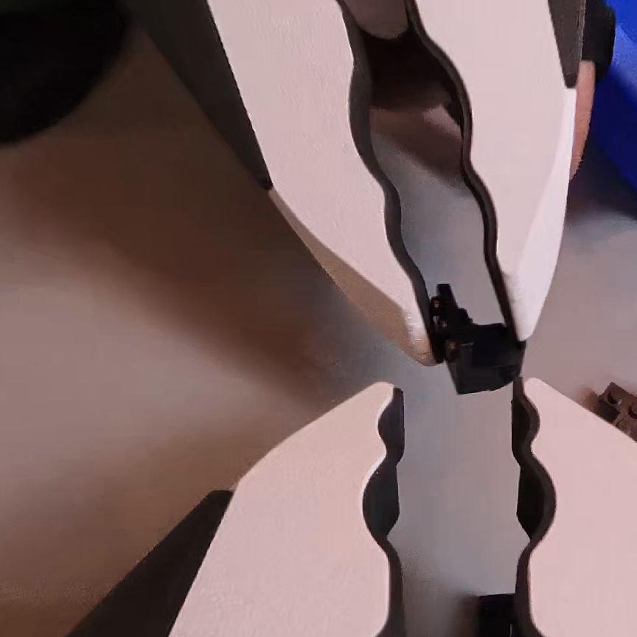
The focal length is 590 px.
i need the depth for the point at x=35, y=114
No need to be exact. Say it as you would aloud.

Eleven inches

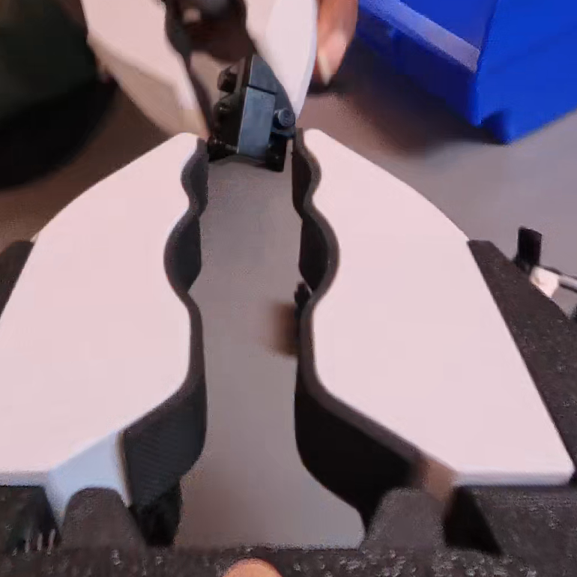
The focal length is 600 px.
i need the depth for the point at x=249, y=198
No need to be exact. Say it as you would aloud.

Twelve inches

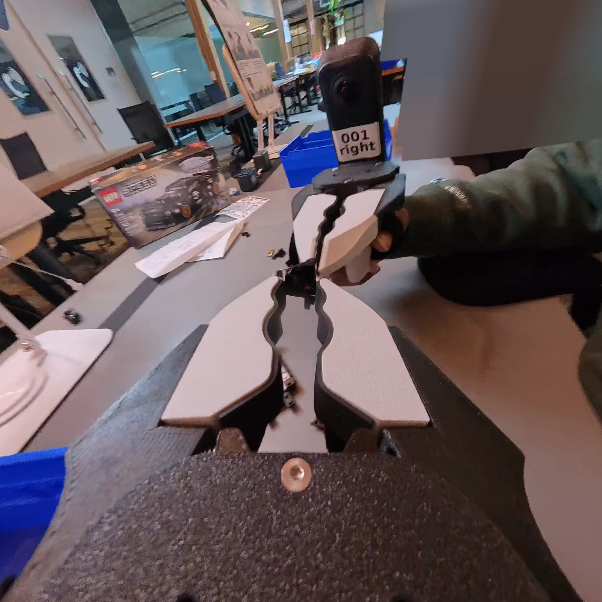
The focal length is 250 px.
i need the depth for the grey table at x=156, y=313
No need to be exact. Say it as you would aloud.

Sixteen inches

